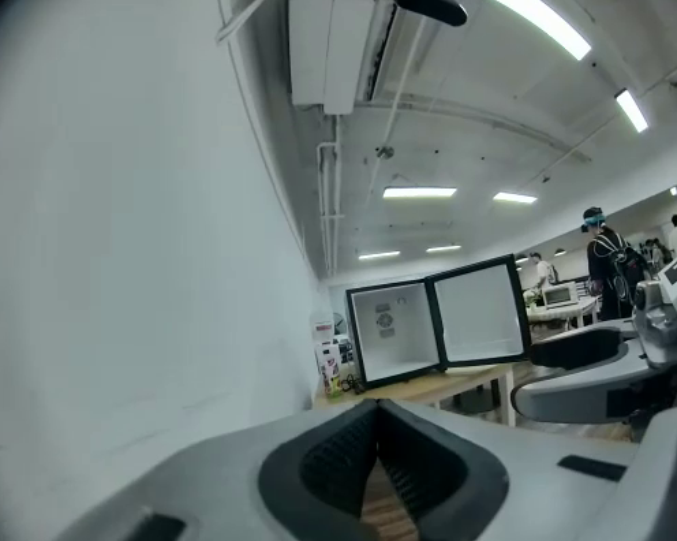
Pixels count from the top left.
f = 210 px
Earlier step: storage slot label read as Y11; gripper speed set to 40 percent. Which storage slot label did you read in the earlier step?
Slot label Y11
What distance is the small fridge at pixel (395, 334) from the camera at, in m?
1.139 metres
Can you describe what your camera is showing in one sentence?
A dark-fingered gripper points into a white-walled indoor workspace, where a black-framed, white-lined box with its door open stands on a wooden table and people are visible in the background on the right.
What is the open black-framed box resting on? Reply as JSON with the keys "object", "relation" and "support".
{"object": "open black-framed box", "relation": "on", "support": "wooden table"}
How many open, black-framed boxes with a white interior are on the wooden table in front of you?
There is one.
